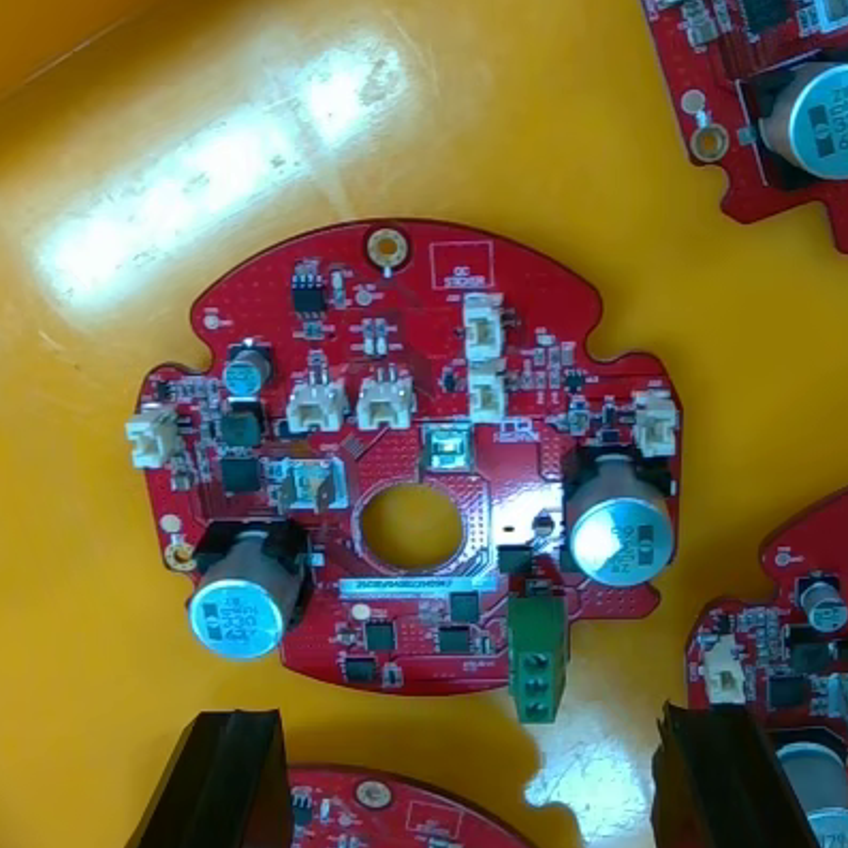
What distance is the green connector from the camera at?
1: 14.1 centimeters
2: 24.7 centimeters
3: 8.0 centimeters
1
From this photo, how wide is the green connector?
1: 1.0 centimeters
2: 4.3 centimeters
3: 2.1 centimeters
1
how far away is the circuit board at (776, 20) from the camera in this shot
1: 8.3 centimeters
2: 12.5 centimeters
2
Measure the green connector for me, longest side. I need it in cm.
2.1 centimeters
